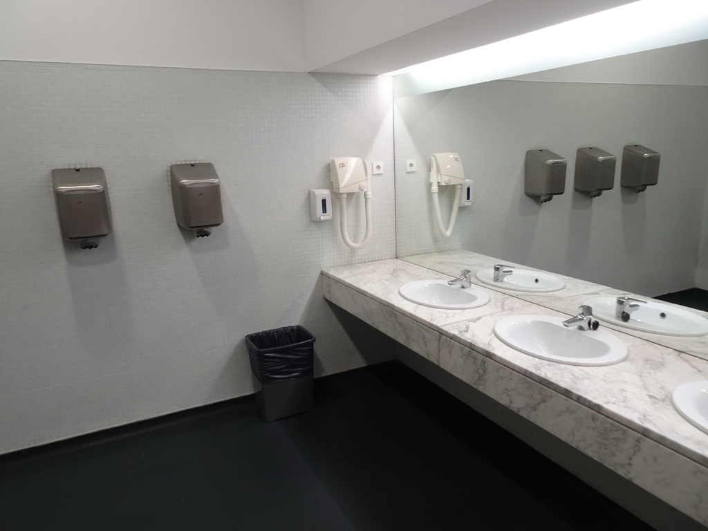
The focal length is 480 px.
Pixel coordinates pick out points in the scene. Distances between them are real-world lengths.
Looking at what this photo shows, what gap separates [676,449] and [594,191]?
3.87ft

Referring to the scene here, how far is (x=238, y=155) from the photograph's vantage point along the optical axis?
276cm

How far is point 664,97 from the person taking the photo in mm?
1756

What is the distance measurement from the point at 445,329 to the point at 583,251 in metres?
0.72

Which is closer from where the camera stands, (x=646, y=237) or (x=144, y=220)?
(x=646, y=237)

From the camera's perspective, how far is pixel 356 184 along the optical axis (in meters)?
3.00

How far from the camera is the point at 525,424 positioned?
242 cm

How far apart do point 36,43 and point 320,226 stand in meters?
1.70

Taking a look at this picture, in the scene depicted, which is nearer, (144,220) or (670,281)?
(670,281)

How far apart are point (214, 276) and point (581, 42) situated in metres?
2.18

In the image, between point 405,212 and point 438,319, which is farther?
point 405,212

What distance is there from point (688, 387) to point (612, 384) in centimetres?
20

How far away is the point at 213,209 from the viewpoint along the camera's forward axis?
8.29 feet

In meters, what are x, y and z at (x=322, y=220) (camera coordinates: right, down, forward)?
(-0.20, -0.28, 3.06)

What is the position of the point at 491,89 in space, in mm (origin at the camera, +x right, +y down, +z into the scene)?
(706, -900, 2473)

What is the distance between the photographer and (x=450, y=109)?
9.14ft

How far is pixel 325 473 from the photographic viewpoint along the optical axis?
2.35m

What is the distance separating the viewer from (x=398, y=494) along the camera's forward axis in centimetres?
219

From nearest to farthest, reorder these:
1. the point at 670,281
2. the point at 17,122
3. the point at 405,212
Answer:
the point at 670,281 → the point at 17,122 → the point at 405,212

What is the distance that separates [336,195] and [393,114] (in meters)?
0.67

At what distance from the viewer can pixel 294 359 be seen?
110 inches

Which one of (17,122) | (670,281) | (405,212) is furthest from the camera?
(405,212)

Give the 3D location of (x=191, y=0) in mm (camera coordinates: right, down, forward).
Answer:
(-845, -1377, 2510)
